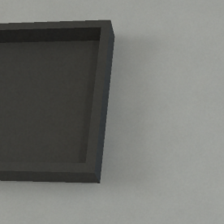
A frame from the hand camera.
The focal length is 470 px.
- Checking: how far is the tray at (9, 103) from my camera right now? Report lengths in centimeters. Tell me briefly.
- The distance from the camera to the tray at (9, 103) is 28.0cm.
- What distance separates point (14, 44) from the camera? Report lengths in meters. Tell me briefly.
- Point (14, 44) lies at roughly 0.301m from the camera.
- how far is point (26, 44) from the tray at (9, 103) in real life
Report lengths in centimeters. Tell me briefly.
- From the tray at (9, 103) to point (26, 44) it is 4.2cm.
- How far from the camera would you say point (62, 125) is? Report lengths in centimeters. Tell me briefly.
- The estimated depth of point (62, 125) from the camera is 26.7cm.
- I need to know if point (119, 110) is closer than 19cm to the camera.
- No
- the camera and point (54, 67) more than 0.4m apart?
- No
